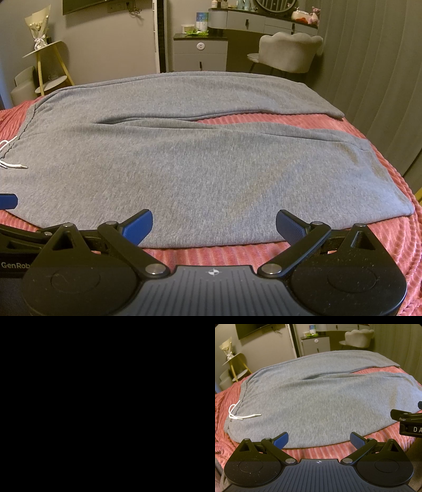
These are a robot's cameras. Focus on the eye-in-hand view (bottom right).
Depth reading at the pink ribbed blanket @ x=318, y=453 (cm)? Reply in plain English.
From where the picture was taken, the pink ribbed blanket @ x=318, y=453 is about 17.8 centimeters away.
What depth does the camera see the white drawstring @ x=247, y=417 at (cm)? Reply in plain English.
Measured from the camera, the white drawstring @ x=247, y=417 is 24.2 centimeters away.
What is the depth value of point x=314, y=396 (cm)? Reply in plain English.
Looking through the camera, point x=314, y=396 is about 27.9 centimeters away.
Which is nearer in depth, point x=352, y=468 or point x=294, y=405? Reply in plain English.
Checking point x=352, y=468 against point x=294, y=405, the one with less depth is point x=352, y=468.
